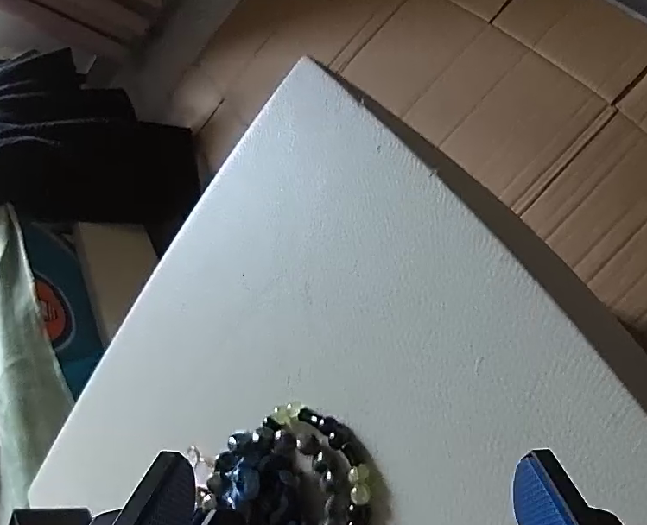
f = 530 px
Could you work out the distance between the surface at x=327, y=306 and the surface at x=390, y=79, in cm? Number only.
69.3
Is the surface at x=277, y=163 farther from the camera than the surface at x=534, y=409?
Yep.
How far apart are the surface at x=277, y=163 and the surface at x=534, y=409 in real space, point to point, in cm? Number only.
16.6
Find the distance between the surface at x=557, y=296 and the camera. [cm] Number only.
16.8
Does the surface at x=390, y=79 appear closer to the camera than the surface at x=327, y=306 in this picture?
Nope.
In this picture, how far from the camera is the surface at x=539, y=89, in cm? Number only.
64.8
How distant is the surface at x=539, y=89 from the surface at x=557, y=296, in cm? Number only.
57.8
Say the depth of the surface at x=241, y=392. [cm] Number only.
24.2
